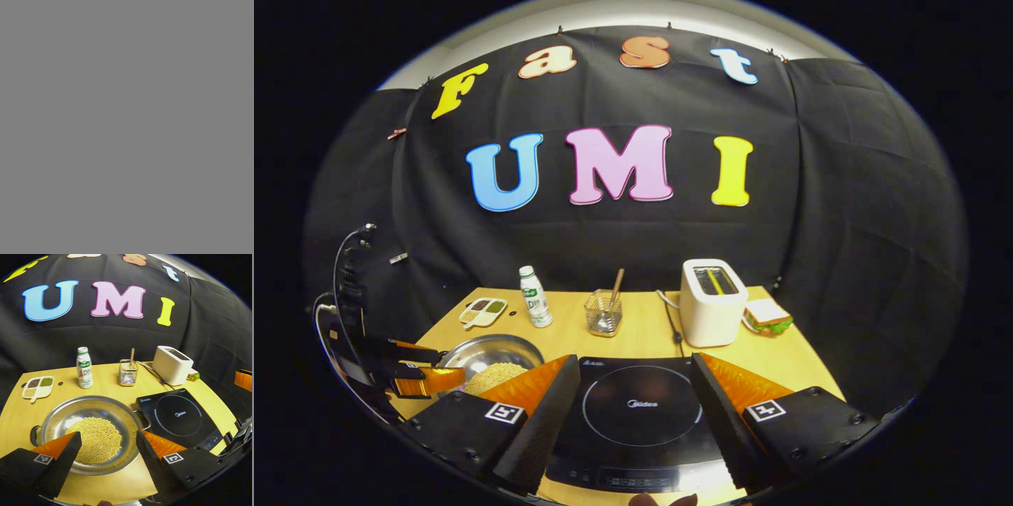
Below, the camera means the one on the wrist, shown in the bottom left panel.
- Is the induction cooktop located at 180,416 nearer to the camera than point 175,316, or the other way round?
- The induction cooktop located at 180,416.
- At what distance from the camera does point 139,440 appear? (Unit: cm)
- 12.6 cm.
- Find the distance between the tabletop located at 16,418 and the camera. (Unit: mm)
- 251 mm.
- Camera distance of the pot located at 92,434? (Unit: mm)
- 302 mm.
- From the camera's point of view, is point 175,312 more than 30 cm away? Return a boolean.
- True
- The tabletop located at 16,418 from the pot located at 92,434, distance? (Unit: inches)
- 12.9 in.
